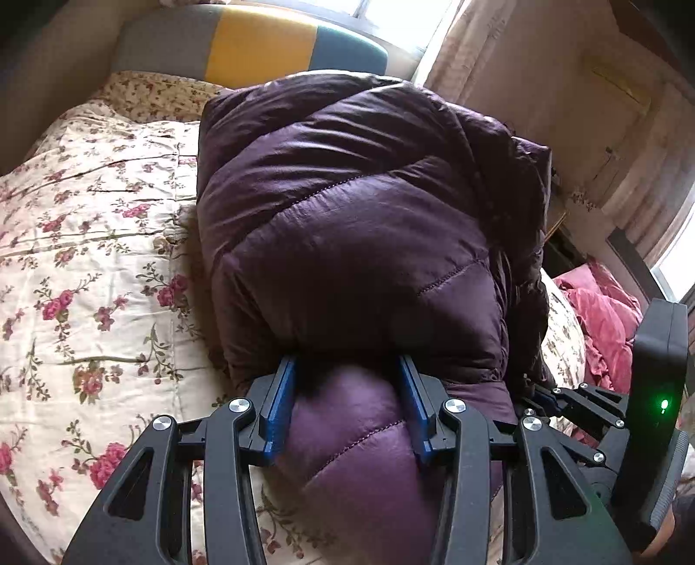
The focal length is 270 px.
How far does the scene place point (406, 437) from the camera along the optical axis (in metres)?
0.078

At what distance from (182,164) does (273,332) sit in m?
0.273

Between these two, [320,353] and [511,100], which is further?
[511,100]

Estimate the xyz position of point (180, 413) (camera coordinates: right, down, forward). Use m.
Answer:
(-0.084, 0.061, 0.106)

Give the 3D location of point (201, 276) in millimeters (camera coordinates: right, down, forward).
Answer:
(-100, -10, 166)

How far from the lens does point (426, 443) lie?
0.218 ft

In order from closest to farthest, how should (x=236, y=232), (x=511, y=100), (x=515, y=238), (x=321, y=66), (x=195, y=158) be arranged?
(x=236, y=232) < (x=515, y=238) < (x=195, y=158) < (x=321, y=66) < (x=511, y=100)

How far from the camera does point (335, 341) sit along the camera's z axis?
10.5cm

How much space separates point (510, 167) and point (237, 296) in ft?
0.498

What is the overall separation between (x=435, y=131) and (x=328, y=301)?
10.1 cm

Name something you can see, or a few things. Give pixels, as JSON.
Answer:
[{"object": "floral bed", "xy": [87, 270]}]

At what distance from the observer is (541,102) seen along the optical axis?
1358 millimetres

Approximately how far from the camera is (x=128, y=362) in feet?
0.349

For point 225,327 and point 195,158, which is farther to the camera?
point 195,158

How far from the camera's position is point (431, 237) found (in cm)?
10.5

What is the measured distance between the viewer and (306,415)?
0.091 metres

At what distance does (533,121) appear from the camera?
151.7 centimetres

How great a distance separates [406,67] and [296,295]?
1.557 metres
